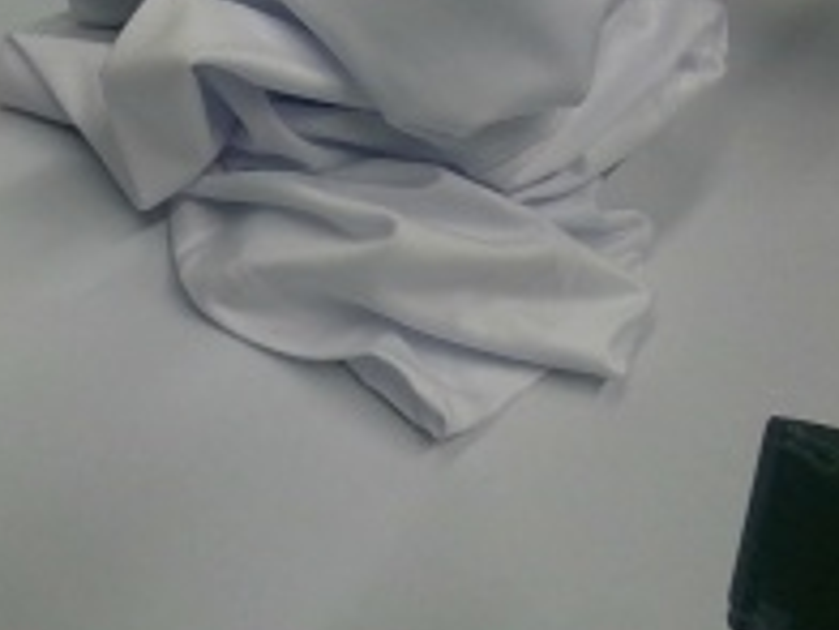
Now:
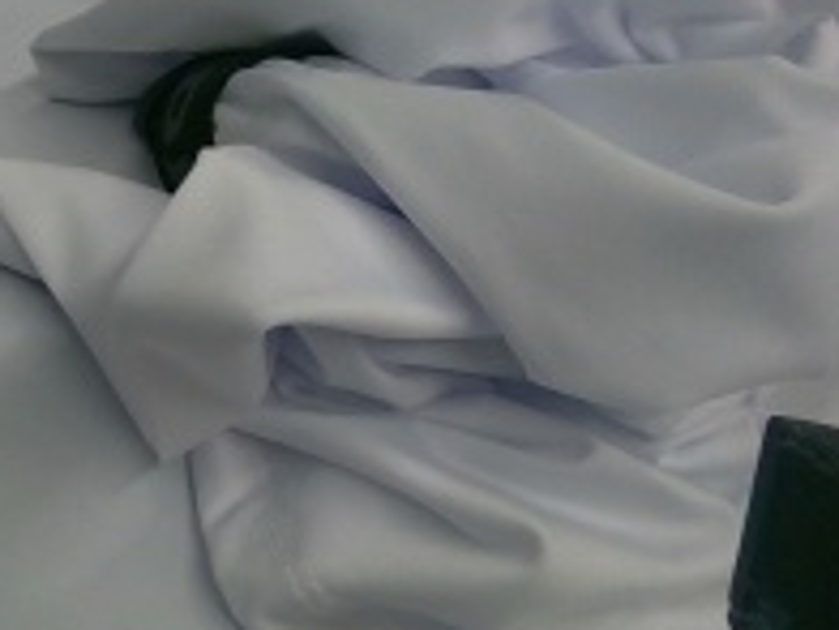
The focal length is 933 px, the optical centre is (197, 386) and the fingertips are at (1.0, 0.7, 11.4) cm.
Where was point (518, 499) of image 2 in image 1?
[384, 205]
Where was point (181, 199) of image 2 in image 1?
[143, 9]
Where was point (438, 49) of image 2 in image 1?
out of view
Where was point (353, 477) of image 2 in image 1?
[274, 211]
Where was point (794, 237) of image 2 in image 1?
out of view
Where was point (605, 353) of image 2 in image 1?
[427, 88]
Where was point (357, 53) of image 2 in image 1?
out of view
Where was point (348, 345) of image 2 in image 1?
[261, 103]
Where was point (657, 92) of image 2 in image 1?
out of view
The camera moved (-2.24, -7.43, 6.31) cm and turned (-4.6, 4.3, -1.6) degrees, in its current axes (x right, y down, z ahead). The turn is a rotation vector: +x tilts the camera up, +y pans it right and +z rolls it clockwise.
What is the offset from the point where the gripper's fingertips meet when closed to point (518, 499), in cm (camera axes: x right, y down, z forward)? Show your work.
In image 1: (384, 205)
Lens distortion: small
With the camera's turn undone = (384, 205) rotated by (4.6, -4.3, 1.6) degrees = (321, 133)
Parallax in y = 133 − 499 = -366 px
Pixels from centre = 133 − 386 = -253 px
Depth = (focal length × move down − pixels from centre × move ahead) / parallax = (933 × (-7.43) − (-253) × 6.31) / (-366) = (-6932.19 − (-1596.43)) / (-366) = -5335.76 / (-366) = 14.6 cm
Right of the camera = (x − centre x) × depth / focal length = (518 − 197) × 14.6 / 933 = 5.0 cm
Down from the camera = (y − centre y) × depth / focal length = (499 − 386) × 14.6 / 933 = 1.8 cm
Offset = (right, down, depth) − fingertips = (5.0, 1.8, 14.6) − (1.0, 0.7, 11.4) = (4.0, 1.1, 3.2) cm
Between the fingers? no
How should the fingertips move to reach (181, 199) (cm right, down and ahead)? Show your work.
In image 1: (143, 9)
Lens distortion: small
With the camera's turn undone = (143, 9) rotated by (4.6, -4.3, 1.6) degrees = (81, -87)
Parallax in y = -87 − 199 = -286 px
Pixels from centre = -87 − 386 = -473 px
Depth = (focal length × move down − pixels from centre × move ahead) / parallax = (933 × (-7.43) − (-473) × 6.31) / (-286) = (-6932.19 − (-2984.63)) / (-286) = -3947.56 / (-286) = 13.8 cm
Right of the camera = (x − centre x) × depth / focal length = (181 − 197) × 13.8 / 933 = -0.2 cm
Down from the camera = (y − centre y) × depth / focal length = (199 − 386) × 13.8 / 933 = -2.8 cm
Offset = (right, down, depth) − fingertips = (-0.2, -2.8, 13.8) − (1.0, 0.7, 11.4) = (-1.2, -3.5, 2.4) cm
Between the fingers? no
